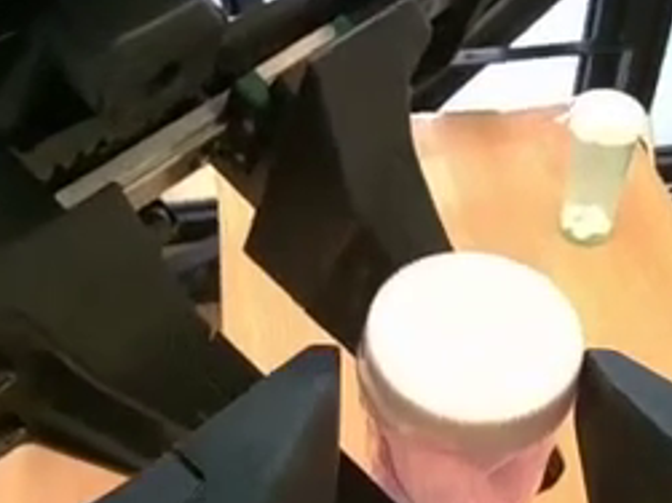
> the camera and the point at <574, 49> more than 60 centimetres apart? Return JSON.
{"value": false}
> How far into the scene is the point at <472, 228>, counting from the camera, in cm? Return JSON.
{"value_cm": 36.8}
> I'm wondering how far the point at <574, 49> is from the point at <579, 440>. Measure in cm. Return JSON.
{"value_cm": 34.2}
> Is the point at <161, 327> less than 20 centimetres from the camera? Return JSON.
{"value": true}
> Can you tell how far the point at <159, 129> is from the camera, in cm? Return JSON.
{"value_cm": 14.4}
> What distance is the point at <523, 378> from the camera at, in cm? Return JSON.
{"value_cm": 10.3}
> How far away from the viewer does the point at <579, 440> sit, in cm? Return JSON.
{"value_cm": 10.2}
